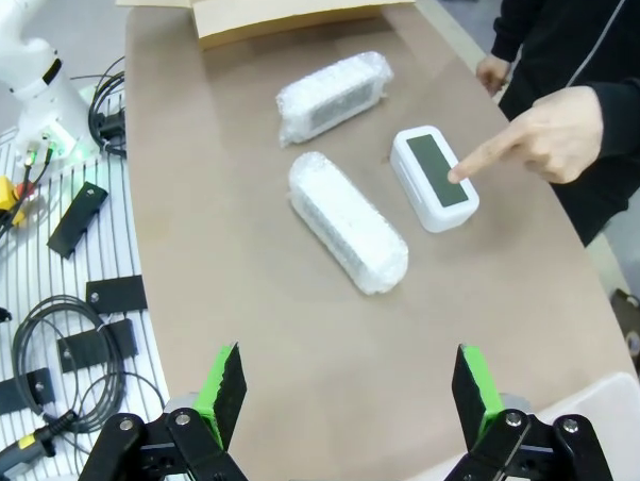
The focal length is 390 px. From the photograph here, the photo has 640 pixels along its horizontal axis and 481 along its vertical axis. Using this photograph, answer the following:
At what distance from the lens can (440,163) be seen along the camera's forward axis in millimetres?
476

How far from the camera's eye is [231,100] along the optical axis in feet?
1.87

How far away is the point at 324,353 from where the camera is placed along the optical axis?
0.42 metres

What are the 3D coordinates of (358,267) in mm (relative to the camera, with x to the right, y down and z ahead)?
(41, 29, 406)

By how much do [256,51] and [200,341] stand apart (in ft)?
1.60

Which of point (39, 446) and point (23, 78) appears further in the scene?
point (23, 78)

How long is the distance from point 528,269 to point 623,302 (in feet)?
4.79

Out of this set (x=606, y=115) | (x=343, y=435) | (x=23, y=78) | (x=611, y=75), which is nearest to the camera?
(x=606, y=115)

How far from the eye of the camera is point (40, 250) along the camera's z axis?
2.003ft

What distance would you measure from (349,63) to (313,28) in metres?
0.22

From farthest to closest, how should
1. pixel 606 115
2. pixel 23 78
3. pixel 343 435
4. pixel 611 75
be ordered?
pixel 23 78
pixel 611 75
pixel 343 435
pixel 606 115

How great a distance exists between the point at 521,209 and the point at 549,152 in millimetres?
228

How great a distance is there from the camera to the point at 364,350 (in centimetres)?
42.6

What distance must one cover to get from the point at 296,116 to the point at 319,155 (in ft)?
0.25

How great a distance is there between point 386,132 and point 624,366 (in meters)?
0.50

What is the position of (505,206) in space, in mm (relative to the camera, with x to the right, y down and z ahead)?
(264, -48, 507)

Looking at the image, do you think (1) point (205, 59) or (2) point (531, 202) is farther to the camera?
(1) point (205, 59)

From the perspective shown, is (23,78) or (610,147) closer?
(610,147)

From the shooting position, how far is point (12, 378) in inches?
19.72

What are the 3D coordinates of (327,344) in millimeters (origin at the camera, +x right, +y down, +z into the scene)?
(9, 118, 428)

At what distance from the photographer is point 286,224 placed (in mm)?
487

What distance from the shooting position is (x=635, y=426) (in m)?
0.30

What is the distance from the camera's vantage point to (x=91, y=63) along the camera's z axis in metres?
1.71
